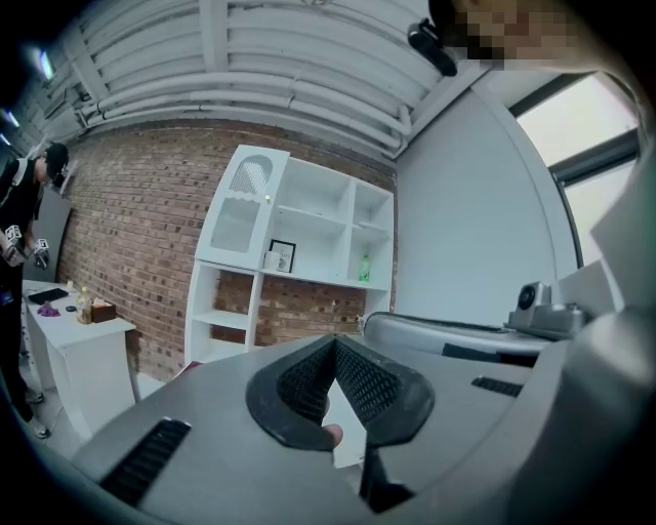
**Question:** The closed cabinet door — depth in metres?
**Answer:** 0.635 m

